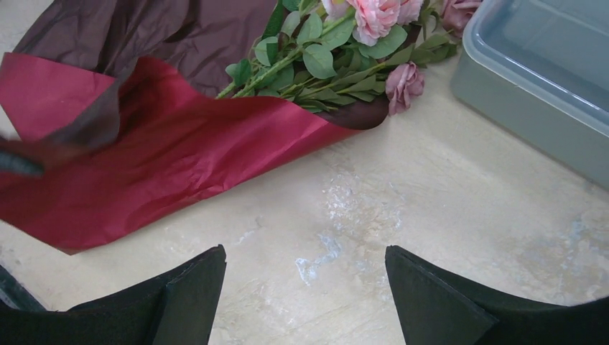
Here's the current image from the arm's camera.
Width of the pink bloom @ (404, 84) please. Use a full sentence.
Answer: The pink bloom @ (404, 84) has a width of 1.5 in.
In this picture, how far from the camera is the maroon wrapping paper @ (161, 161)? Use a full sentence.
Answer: The z-distance from the camera to the maroon wrapping paper @ (161, 161) is 13.6 in.
